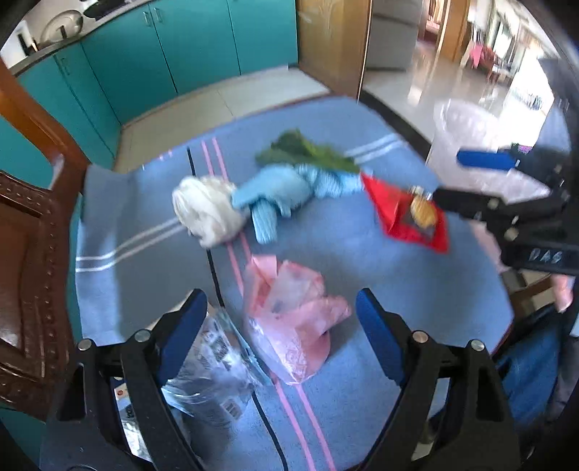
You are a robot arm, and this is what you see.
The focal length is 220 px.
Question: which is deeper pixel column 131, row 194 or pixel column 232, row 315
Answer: pixel column 131, row 194

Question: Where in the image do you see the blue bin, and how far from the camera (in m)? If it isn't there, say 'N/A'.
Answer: N/A

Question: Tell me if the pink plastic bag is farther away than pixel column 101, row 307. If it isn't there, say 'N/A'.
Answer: no

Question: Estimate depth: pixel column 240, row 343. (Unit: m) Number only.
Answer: 0.13

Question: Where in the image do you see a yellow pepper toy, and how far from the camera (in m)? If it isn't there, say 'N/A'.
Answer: N/A

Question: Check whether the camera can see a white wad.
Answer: yes

